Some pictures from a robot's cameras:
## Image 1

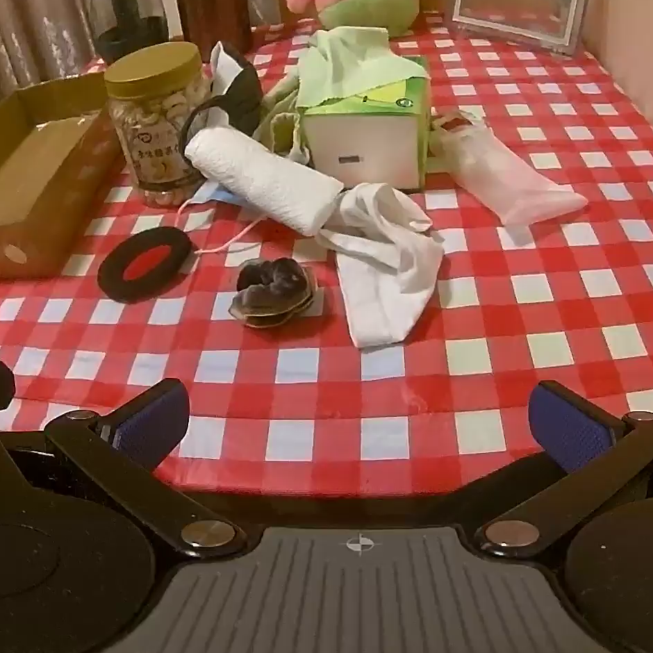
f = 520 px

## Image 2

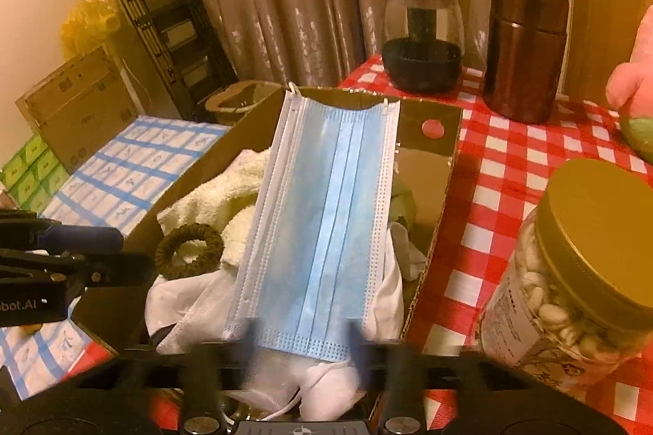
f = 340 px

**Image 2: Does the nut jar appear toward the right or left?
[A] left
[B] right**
[B]

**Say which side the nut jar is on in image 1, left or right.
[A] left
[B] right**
[A]

